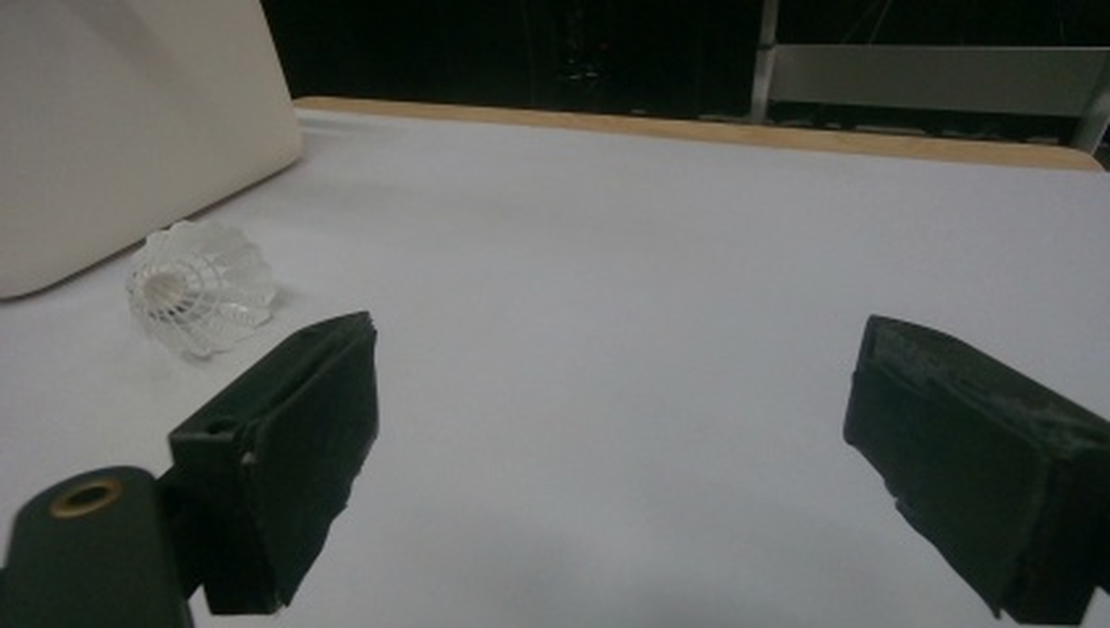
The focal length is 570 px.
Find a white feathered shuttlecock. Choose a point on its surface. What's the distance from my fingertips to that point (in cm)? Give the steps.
Where the fingertips would meet: at (599, 346), depth ≈ 11.2 cm
White feathered shuttlecock: at (202, 291), depth ≈ 28.4 cm
Forward = object depth − fingertip depth = 28.4 − 11.2 = 17.2 cm
Right of the fingertips ≈ -18.5 cm
Down from the fingertips ≈ -1.7 cm
Total distance = √(forward² + right² + down²) = √(17.2² + (-18.5)² + (-1.7)²) = 25.3 cm
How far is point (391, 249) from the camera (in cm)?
33.9
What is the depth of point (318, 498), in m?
0.076
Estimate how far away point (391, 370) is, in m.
0.252
